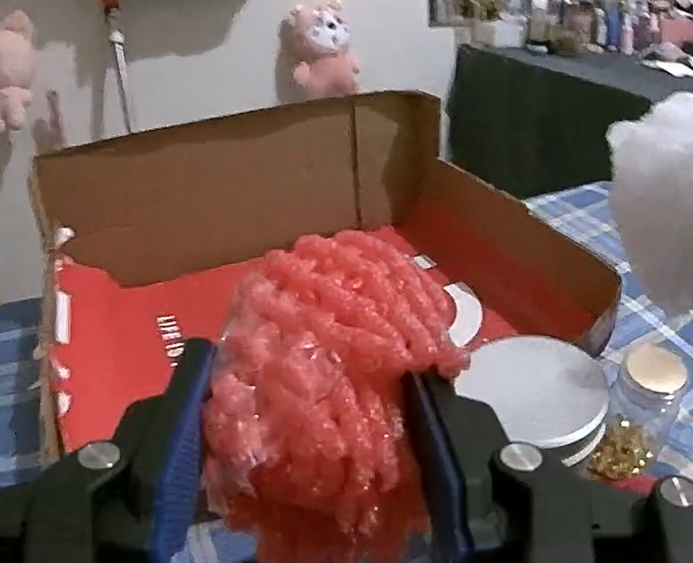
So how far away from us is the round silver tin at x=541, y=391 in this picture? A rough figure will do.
18 cm
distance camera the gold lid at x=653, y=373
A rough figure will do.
25 cm
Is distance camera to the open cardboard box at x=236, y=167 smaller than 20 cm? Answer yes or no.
No
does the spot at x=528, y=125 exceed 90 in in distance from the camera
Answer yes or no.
No
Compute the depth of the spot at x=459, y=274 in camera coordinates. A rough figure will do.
48 cm
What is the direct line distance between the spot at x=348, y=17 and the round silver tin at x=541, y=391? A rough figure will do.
130 cm
